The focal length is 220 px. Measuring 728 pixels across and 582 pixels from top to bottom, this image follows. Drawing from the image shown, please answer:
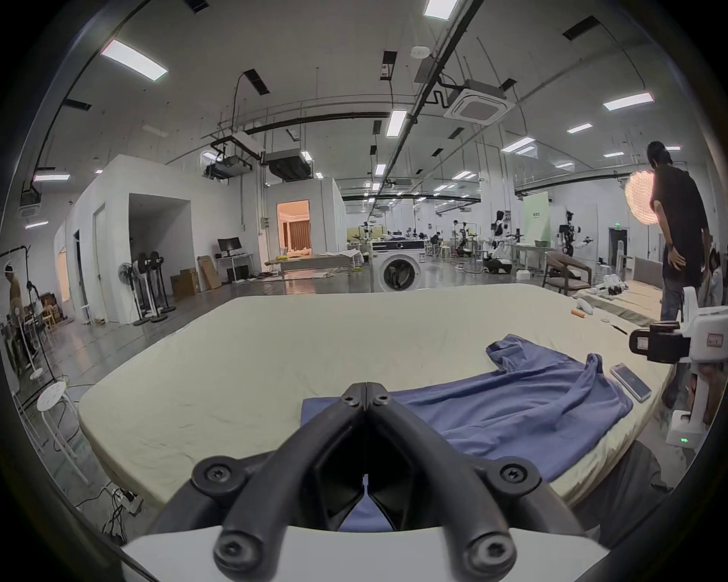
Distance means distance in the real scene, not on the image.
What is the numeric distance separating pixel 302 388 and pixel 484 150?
28.047ft

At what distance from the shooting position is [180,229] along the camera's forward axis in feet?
13.04

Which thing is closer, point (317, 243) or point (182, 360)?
point (182, 360)

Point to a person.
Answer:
[677,237]

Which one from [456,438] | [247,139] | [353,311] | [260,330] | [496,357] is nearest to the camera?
[456,438]

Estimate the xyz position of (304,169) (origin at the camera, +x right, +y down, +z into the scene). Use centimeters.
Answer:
(-186.2, -377.3, 577.3)

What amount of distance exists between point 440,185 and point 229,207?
8018 mm

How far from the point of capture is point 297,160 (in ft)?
16.66

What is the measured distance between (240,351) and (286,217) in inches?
293.27

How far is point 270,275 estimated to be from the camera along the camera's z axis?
612.3cm

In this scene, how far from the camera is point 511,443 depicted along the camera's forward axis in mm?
232

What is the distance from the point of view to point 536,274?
14.364 feet

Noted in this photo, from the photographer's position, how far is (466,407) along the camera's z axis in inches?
13.35

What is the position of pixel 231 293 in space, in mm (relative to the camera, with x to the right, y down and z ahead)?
(-2917, 51, 4150)

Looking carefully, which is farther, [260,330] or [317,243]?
[317,243]

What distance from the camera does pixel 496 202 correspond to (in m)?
6.04

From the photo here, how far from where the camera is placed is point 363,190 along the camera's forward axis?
28.998ft

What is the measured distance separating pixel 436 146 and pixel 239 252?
8972mm
